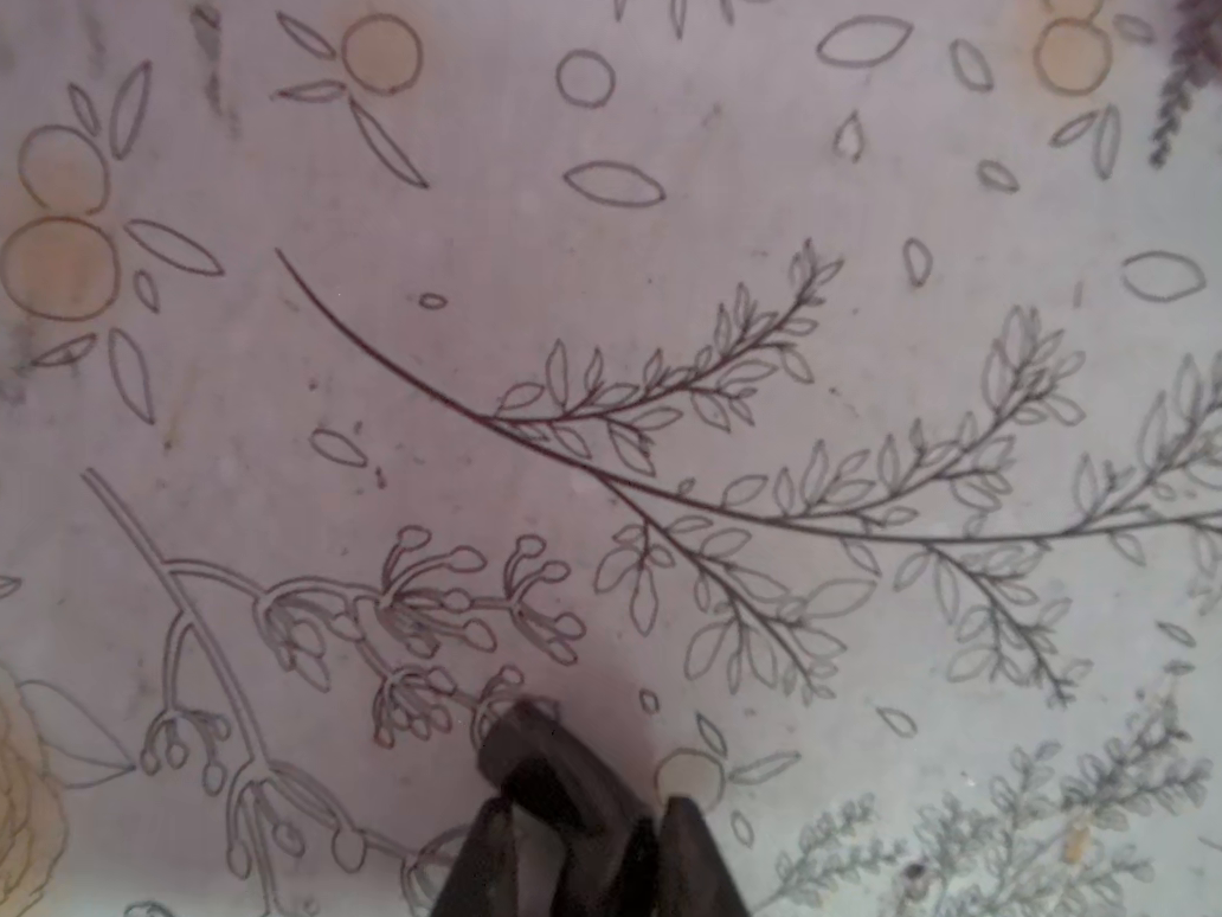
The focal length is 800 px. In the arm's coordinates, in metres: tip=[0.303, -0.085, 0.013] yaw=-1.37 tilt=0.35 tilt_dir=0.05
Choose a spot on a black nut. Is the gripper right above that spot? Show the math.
Black nut: pixel (578, 897)
Spot straight below the gripper: (586, 847)
Offset right in the image ~ -0.002 m
Offset up in the image ~ -0.003 m
Image right, in the arm's axes = (cos(yaw), sin(yaw)) = (cos(-1.37), sin(-1.37)) = (0.199, -0.980)
Image up, in the arm's axes = (-sin(yaw), cos(yaw)) = (0.980, 0.199)
Move = offset right * image right + offset up * image up = -0.002 * (0.199, -0.980) + (-0.003) * (0.980, 0.199) = (-0.003, 0.001) m
New position = tip + move = (0.303, -0.085) + (-0.003, 0.001) = (0.300, -0.084) m
Distance to move = sqrt((-0.003)**2 + 0.001**2) = 0.003 m
Lined up (within 0.02 m)? 0.003 < 0.02, so yes
